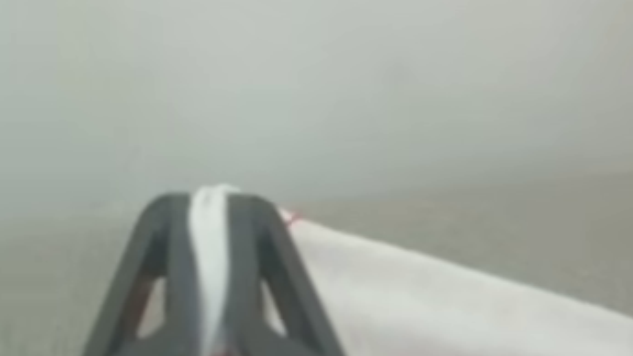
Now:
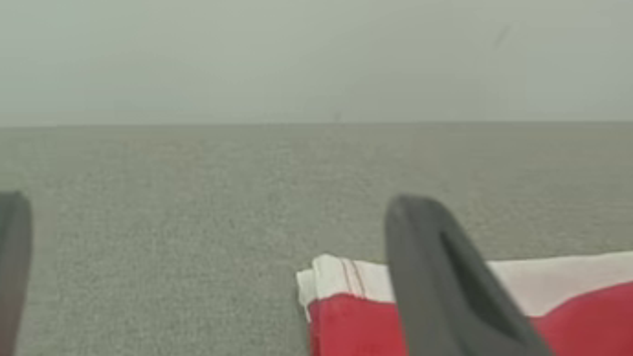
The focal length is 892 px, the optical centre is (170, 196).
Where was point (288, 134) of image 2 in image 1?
out of view
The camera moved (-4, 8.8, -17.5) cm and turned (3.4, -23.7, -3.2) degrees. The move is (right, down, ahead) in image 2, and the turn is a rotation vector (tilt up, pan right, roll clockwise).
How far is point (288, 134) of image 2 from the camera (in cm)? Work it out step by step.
In image 1: out of view, so can't triangulate
Depth: about 48.9 cm
